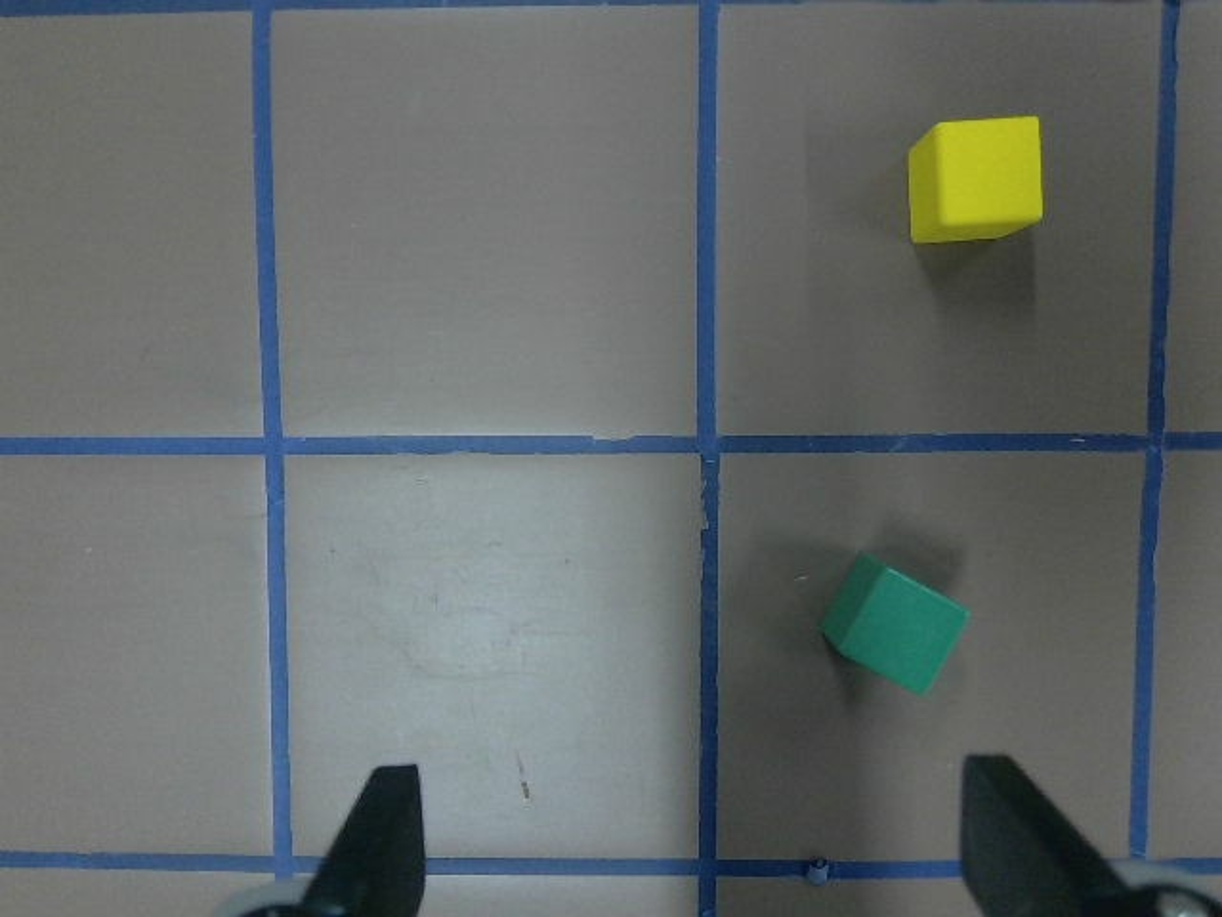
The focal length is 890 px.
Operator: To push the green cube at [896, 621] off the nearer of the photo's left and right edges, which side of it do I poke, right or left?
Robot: left
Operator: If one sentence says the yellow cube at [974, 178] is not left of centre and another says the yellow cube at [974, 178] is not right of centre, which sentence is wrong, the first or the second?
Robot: the second
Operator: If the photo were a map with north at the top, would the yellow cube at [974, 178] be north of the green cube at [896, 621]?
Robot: yes
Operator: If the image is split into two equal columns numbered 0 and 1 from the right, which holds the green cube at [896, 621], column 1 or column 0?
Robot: column 0
